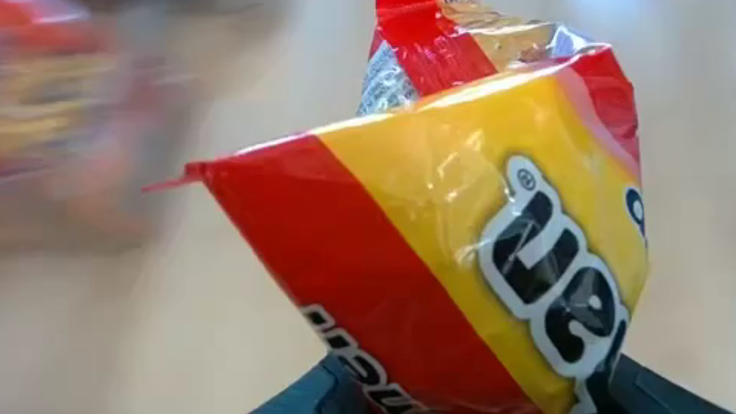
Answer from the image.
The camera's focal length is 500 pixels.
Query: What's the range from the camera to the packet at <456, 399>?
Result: 6.1 centimetres
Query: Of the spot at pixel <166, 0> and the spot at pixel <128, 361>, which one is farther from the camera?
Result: the spot at pixel <166, 0>
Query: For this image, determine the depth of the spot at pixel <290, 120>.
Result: 38.5 centimetres
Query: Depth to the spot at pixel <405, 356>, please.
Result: 6.0 centimetres
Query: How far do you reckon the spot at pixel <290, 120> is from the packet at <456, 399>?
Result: 34.3 centimetres
